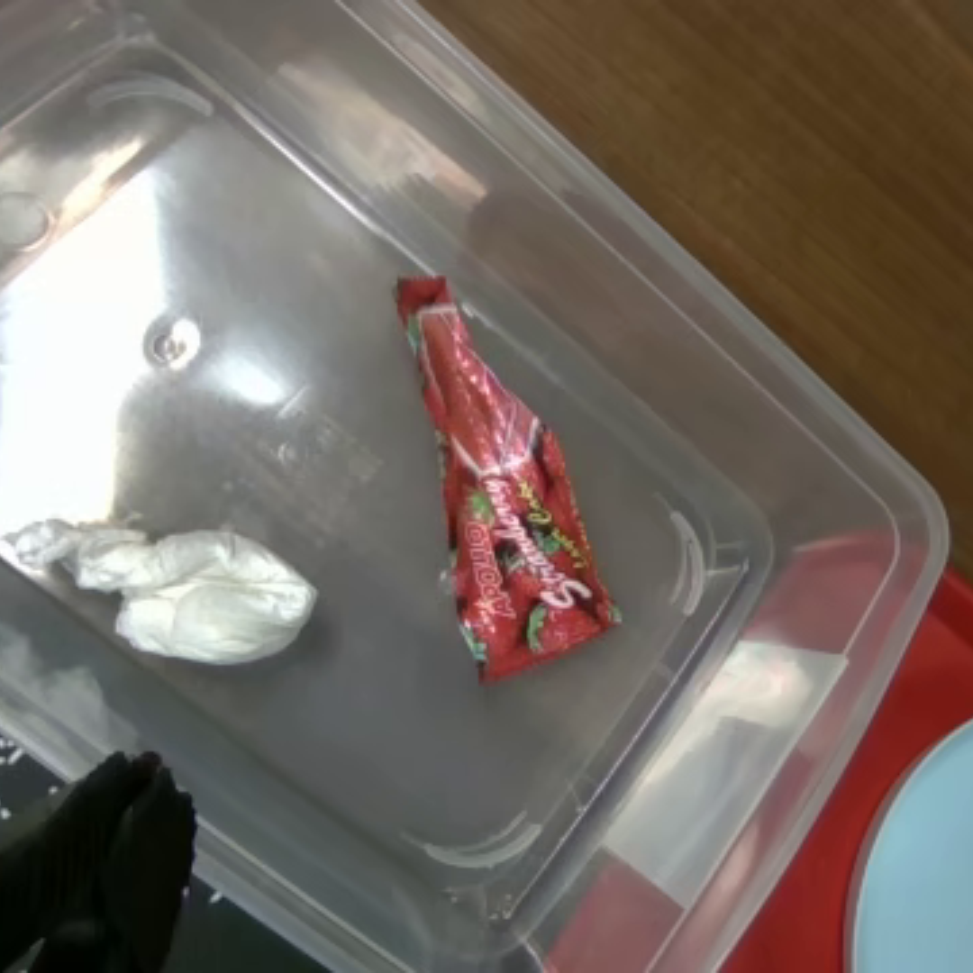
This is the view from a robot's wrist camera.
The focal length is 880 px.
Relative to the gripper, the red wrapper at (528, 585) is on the left.
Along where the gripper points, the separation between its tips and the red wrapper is 18.1 cm.
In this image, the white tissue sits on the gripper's left.
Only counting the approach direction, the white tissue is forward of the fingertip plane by 13.7 cm.
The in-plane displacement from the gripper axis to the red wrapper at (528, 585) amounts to 2.8 cm to the left and 8.7 cm down.
